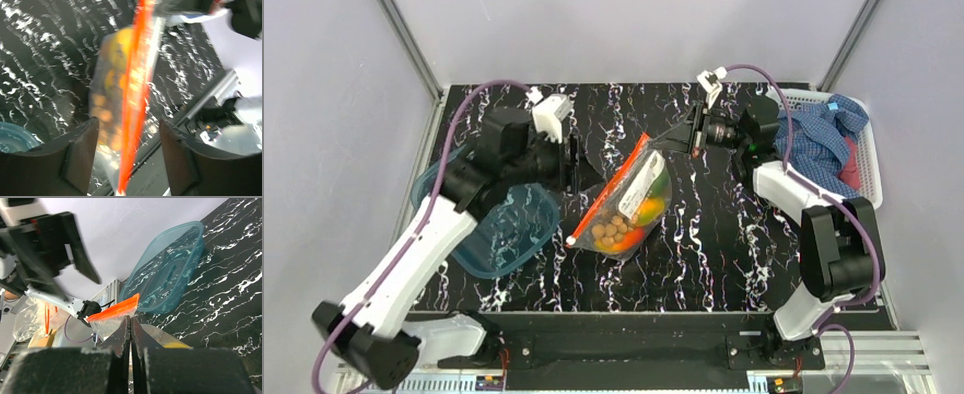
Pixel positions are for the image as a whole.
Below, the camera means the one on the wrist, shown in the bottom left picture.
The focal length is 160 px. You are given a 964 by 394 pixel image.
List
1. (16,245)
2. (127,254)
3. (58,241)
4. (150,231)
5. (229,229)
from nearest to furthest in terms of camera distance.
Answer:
(16,245), (58,241), (229,229), (150,231), (127,254)

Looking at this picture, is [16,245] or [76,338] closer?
[16,245]

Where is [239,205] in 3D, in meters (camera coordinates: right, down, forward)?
(0.370, -0.321, 0.548)

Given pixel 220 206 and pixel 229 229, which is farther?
pixel 220 206

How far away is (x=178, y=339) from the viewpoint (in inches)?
16.68

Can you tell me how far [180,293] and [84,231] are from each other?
52.2 centimetres

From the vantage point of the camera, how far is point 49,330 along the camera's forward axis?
104.1cm

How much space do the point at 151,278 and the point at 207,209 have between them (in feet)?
1.214

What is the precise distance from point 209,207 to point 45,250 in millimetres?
682

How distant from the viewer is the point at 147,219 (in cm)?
70.2

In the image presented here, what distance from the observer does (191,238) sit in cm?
61.0

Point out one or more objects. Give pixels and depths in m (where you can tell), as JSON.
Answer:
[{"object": "tub", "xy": [172, 267], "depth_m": 0.593}, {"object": "strip", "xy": [114, 310]}]

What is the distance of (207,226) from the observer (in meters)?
0.605

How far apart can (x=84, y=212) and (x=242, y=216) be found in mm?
585

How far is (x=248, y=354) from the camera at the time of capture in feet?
0.989

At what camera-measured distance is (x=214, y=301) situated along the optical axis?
411 millimetres

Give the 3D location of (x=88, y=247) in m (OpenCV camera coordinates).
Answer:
(-0.212, -0.244, 0.770)

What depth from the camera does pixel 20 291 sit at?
499mm
